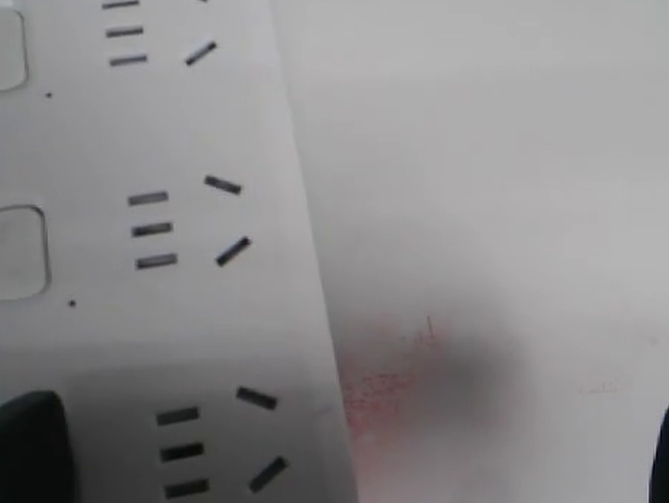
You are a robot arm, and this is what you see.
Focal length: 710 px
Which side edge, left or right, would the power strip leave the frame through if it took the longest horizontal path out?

right

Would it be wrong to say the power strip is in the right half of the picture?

yes

